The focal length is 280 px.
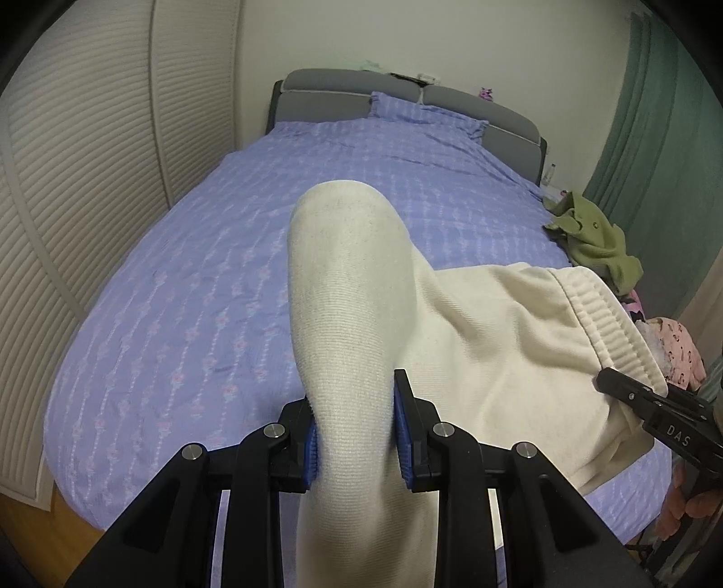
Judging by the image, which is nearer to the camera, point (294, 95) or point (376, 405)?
point (376, 405)

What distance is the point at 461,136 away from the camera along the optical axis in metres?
1.24

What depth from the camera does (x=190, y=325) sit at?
0.45 metres

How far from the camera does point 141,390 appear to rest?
35.5cm

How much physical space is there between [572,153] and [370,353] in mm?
2570

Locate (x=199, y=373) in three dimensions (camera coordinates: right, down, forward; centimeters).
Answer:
(-26.4, 10.8, 39.9)

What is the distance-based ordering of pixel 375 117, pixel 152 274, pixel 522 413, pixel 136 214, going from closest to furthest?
pixel 522 413
pixel 152 274
pixel 136 214
pixel 375 117

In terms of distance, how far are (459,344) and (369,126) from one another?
136.6 centimetres

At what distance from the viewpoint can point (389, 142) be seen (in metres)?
1.15

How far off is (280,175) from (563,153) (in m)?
2.19

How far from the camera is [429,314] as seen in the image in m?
0.20

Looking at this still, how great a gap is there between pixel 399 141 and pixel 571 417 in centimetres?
133.9

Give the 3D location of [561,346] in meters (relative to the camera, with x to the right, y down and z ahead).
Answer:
(0.163, 0.030, 0.176)

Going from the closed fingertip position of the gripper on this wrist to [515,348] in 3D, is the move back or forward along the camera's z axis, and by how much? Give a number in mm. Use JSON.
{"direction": "forward", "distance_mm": 54}

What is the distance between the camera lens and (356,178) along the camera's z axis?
35.12 inches

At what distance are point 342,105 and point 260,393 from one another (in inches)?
65.33

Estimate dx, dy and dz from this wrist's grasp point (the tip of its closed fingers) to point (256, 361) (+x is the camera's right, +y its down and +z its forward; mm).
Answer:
(-164, 52, 295)

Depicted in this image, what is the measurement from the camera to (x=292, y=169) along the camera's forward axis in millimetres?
902

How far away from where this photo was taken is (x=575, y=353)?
0.566ft

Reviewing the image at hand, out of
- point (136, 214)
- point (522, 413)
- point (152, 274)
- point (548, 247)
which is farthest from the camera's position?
point (136, 214)

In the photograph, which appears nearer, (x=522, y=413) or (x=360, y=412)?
(x=360, y=412)

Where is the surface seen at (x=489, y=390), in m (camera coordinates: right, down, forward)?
(0.092, 0.058, 0.173)

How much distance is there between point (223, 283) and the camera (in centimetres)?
51.8

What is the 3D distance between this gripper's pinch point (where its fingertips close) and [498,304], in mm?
133

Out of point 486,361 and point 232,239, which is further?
point 232,239

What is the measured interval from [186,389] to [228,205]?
55.3 centimetres

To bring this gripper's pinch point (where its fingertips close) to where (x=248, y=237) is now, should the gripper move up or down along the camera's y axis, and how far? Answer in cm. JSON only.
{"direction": "up", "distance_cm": 20.3}
